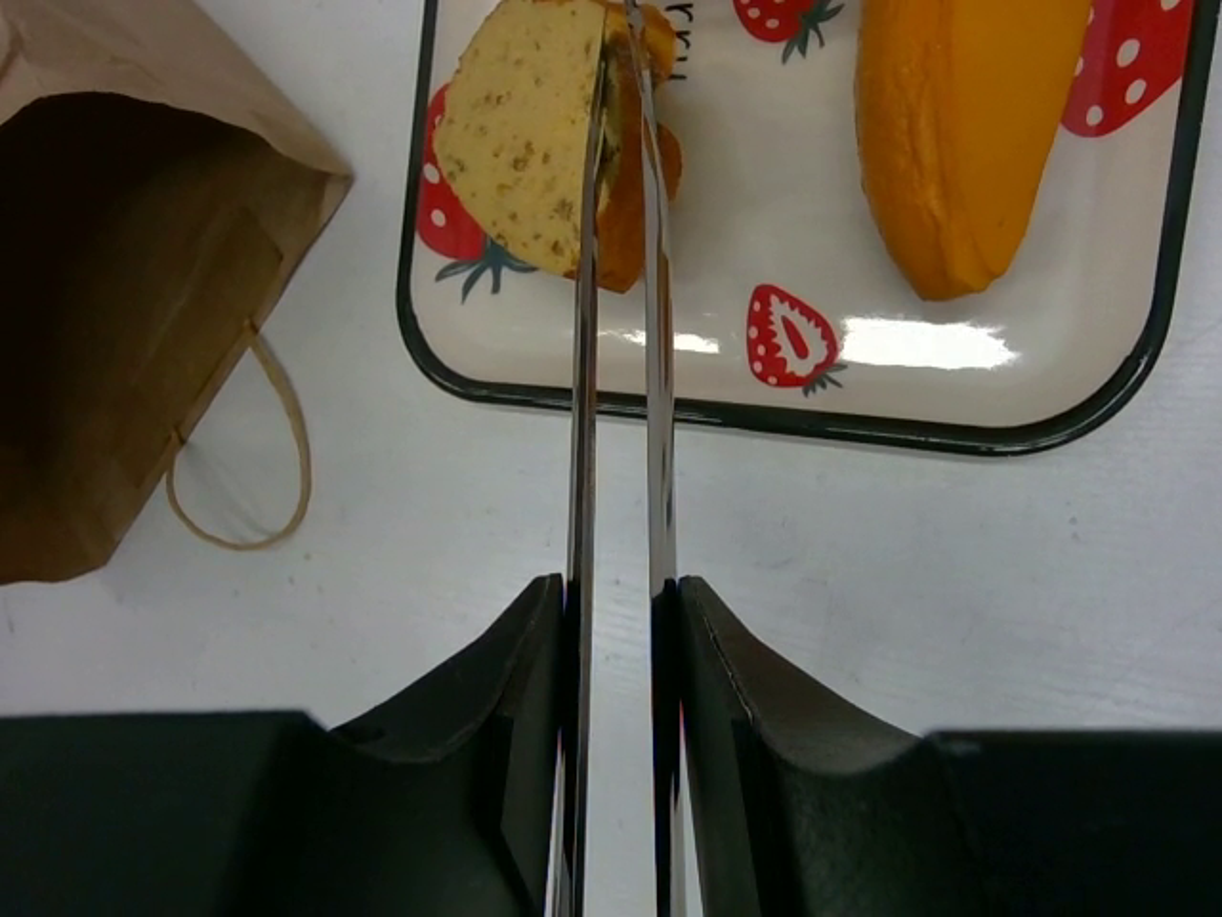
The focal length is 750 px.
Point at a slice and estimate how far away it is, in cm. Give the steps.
Position in the image: (965, 81)
Endpoints: (860, 149), (1049, 149)
Span in the image = 1049 − 860 = 189 px
Actual span ≈ 5.0 cm
Depth = focal length × actual span / span in the image = 750 × 5.0 / 189 = 19.8 cm
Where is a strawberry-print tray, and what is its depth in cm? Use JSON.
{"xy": [804, 335], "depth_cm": 25.7}
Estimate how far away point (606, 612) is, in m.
0.289
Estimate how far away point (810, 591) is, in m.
0.260
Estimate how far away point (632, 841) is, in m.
0.286
